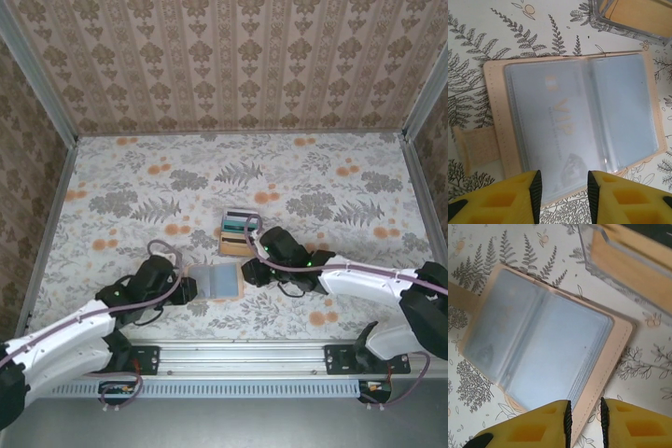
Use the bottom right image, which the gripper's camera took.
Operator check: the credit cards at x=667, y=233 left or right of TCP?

The answer is right.

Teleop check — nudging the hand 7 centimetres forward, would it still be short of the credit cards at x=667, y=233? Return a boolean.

false

